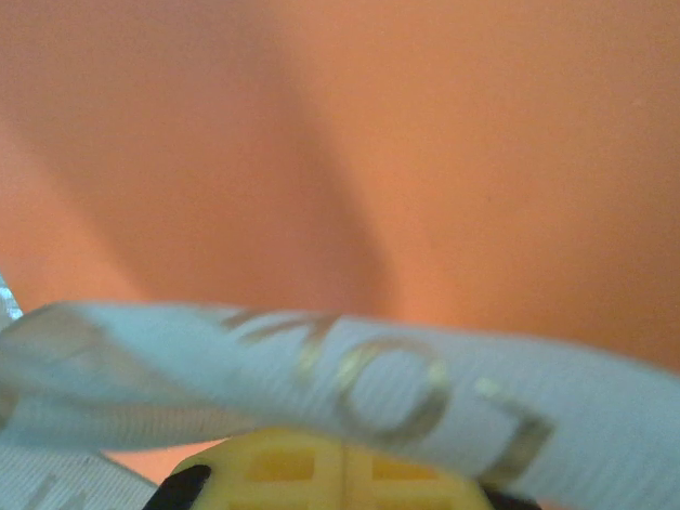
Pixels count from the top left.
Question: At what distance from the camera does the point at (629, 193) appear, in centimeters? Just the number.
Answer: 6.6

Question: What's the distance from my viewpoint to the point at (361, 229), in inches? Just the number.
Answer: 3.9

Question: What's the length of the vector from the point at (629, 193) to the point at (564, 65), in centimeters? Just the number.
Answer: 2.3

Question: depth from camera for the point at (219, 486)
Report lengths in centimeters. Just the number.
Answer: 5.9

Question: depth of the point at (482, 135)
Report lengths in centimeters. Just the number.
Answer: 7.8

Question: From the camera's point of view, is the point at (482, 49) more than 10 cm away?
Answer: no

